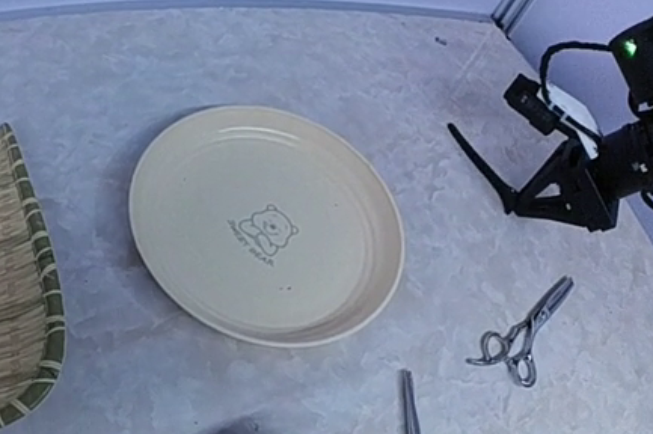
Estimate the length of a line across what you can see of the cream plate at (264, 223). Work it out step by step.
True size ≈ 19.7 cm
Edges: (139, 162), (393, 290)
Size in the image = √((393 − 139)² + (290 − 162)²) = 284 px
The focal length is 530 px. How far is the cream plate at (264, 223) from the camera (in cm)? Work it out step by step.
Distance = focal length × true size / size in the image = 530 × 19.7 / 284 = 36.8 cm
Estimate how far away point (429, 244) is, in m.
0.426
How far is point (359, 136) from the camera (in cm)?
47.5
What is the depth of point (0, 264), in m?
0.305
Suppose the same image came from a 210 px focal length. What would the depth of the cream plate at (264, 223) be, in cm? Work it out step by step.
Distance = focal length × true size / size in the image = 210 × 19.7 / 284 = 14.6 cm
